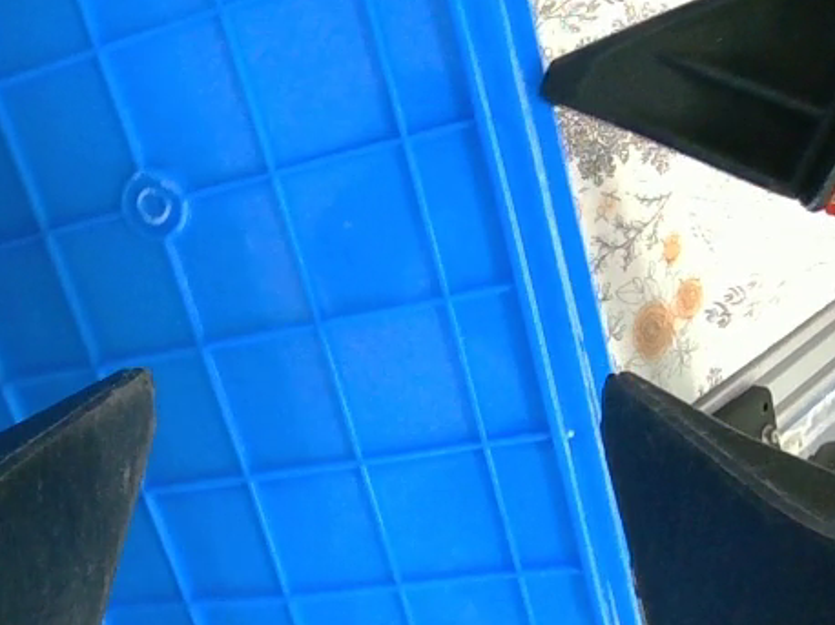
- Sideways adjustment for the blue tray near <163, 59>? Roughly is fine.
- 5 cm left.
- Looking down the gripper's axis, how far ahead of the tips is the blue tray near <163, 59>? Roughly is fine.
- 8 cm.
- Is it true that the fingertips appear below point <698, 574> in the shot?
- No.
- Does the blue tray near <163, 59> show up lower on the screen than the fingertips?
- No.
